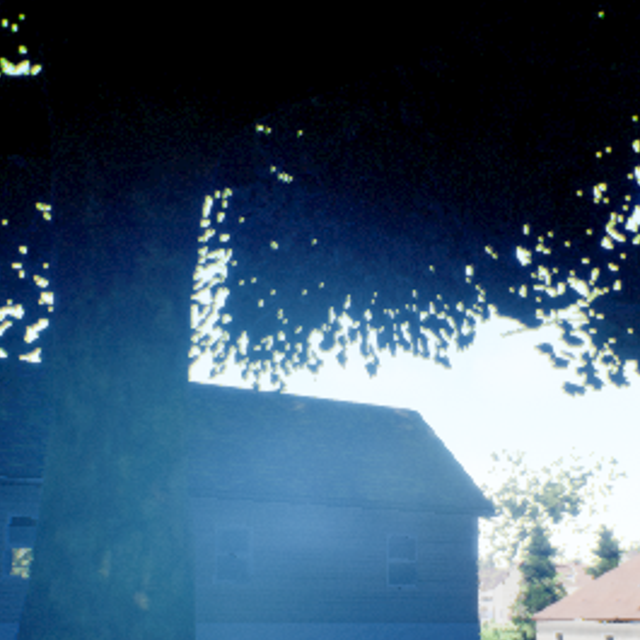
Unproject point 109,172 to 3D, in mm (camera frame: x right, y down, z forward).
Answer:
(-2195, -1470, 8931)

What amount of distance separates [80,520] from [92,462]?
0.63 metres

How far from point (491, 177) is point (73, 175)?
4.87 metres

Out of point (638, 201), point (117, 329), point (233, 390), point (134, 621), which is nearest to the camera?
point (134, 621)

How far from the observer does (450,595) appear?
21724 mm

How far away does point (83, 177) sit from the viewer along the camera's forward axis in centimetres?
900

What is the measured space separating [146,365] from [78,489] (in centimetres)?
151

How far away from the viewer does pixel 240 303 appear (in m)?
14.9

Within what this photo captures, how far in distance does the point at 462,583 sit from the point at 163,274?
16623 millimetres

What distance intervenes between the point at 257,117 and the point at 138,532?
476 cm

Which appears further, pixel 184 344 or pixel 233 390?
pixel 233 390

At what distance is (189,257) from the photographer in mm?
9211

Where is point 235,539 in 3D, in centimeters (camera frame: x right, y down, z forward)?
(-337, 877, 3007)

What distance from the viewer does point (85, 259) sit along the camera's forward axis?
8906mm

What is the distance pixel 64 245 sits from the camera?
9092mm

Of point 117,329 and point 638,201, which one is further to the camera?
point 638,201

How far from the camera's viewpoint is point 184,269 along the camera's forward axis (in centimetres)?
911

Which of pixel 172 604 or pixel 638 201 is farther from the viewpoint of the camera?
pixel 638 201

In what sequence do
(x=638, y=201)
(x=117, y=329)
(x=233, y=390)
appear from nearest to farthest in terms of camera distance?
(x=117, y=329) < (x=638, y=201) < (x=233, y=390)

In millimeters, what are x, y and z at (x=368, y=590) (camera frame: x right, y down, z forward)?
(1352, 7673, 20929)

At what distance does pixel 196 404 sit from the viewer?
25.0m

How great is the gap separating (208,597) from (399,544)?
385 inches

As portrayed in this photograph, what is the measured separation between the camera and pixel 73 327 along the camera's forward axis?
8857mm
